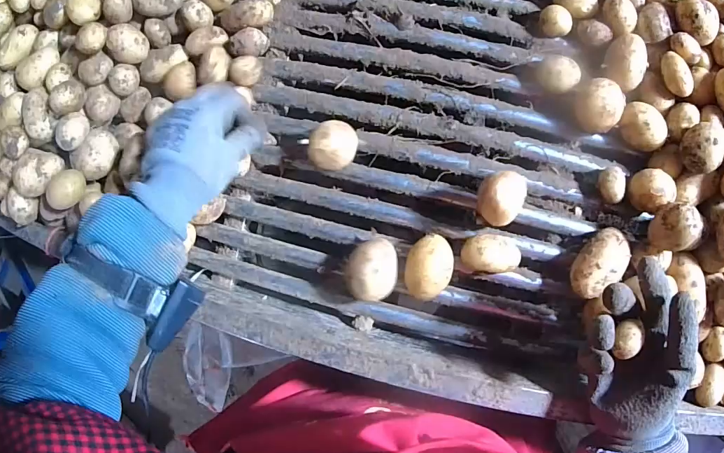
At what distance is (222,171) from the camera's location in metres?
0.361

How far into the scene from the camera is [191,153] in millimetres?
328

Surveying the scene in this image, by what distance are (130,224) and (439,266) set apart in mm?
254

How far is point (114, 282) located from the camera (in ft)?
0.921

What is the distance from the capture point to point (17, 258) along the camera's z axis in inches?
63.24

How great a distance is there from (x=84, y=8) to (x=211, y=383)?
74.5 cm

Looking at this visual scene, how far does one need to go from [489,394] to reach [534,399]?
0.136 ft

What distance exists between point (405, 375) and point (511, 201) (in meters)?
0.171

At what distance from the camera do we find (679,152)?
1.074ft

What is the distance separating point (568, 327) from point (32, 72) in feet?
2.092

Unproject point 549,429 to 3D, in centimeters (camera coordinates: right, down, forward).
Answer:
(27.6, 30.2, 54.4)

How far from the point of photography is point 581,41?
0.371 meters

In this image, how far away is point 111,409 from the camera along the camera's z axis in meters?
0.275

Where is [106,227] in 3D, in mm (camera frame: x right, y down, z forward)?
(-194, 1, 285)

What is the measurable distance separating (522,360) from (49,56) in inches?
23.70

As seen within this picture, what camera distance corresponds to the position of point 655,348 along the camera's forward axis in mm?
283

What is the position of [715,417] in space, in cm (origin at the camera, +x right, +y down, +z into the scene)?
(36.3, 20.1, 29.9)

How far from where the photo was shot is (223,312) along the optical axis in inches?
14.54

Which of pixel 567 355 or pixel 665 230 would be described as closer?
pixel 665 230
